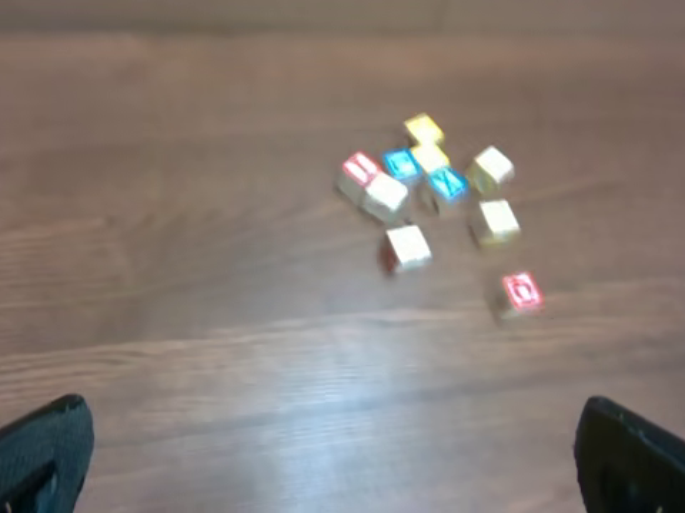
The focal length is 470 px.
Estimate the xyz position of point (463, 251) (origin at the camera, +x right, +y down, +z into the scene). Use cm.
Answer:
(11.7, -0.5, 45.4)

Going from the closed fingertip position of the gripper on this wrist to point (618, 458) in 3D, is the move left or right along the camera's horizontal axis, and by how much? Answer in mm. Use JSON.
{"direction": "right", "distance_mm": 52}

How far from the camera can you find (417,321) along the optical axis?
1.355ft

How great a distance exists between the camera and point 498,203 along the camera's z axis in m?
0.451

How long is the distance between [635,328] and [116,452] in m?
0.462

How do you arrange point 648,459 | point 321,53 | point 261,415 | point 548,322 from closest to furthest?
point 648,459, point 261,415, point 548,322, point 321,53

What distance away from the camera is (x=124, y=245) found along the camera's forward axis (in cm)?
40.4

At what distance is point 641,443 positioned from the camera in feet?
0.248

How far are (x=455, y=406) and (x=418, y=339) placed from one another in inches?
2.44

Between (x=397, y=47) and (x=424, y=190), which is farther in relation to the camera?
(x=397, y=47)

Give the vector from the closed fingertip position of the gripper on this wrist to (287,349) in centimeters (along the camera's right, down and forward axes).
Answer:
(-4.2, 4.3, 28.8)

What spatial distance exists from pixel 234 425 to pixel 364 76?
0.411 meters

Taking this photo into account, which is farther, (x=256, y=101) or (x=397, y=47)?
(x=397, y=47)

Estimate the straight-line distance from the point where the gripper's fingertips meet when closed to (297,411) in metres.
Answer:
0.283

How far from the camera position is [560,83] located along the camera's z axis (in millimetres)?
595

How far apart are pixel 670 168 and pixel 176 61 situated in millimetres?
586

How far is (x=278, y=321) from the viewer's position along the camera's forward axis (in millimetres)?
393

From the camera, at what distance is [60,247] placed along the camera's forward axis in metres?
0.394

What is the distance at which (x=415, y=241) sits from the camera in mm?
414

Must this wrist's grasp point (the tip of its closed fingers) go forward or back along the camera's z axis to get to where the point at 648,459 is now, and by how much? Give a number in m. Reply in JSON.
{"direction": "back", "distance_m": 0.021}

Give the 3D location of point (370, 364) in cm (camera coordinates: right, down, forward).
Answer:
(2.3, 9.0, 38.8)

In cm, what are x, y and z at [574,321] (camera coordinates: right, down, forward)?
(21.6, 6.1, 43.8)

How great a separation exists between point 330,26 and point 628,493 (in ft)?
1.970

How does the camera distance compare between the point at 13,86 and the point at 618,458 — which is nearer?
the point at 618,458

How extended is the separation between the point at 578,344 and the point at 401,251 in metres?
0.185

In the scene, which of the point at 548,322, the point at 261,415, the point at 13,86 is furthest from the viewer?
the point at 13,86

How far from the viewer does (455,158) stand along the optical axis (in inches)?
20.08
